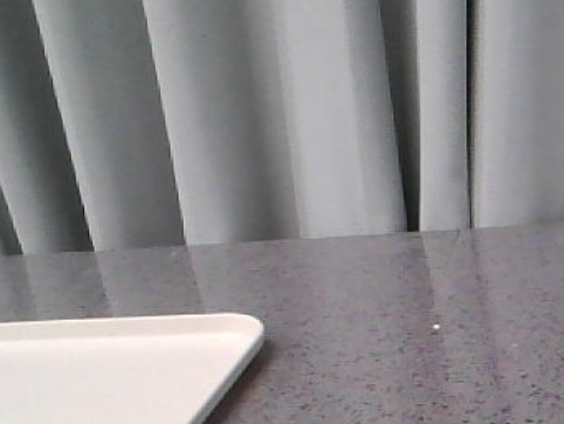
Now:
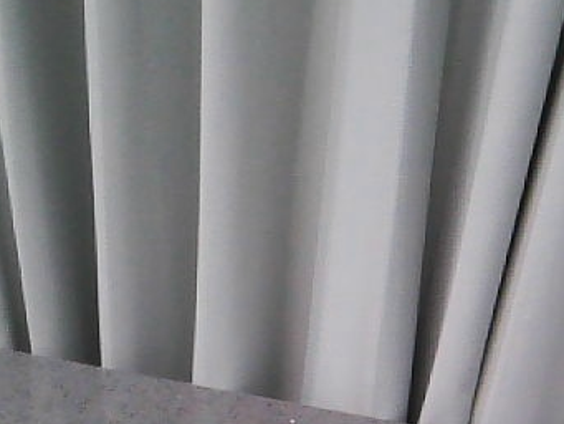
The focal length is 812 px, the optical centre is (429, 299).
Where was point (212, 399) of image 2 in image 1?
[207, 250]
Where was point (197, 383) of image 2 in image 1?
[191, 243]
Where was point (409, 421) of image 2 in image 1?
[409, 231]
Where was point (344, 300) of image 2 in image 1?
[316, 115]
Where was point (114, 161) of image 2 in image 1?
[61, 25]
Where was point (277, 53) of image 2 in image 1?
out of view
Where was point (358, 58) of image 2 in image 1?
out of view
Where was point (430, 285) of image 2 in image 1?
[399, 81]
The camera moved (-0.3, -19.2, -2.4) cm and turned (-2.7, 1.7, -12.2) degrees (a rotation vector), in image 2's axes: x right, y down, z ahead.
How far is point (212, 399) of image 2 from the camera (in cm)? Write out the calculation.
In image 1: (207, 250)
Lens distortion: small
With the camera's turn undone = (207, 250) rotated by (2.7, -1.7, 12.2) degrees = (200, 162)
Parallax in y = 162 - 399 = -237 px
Pixels from centre = 162 - 299 = -137 px
Depth = (focal length * move down - pixels from centre * move ahead) / parallax = (812 * (-19.2) - (-137) * (-2.4)) / (-237) = (-15590.4 - 328.8) / (-237) = -15919.2 / (-237) = 67.2 cm
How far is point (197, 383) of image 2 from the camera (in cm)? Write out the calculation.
In image 1: (191, 243)
Lens distortion: small
With the camera's turn undone = (191, 243) rotated by (2.7, -1.7, 12.2) degrees = (185, 152)
Parallax in y = 152 - 383 = -231 px
Pixels from centre = 152 - 299 = -147 px
Depth = (focal length * move down - pixels from centre * move ahead) / parallax = (812 * (-19.2) - (-147) * (-2.4)) / (-231) = (-15590.4 - 352.8) / (-231) = -15943.2 / (-231) = 69.0 cm
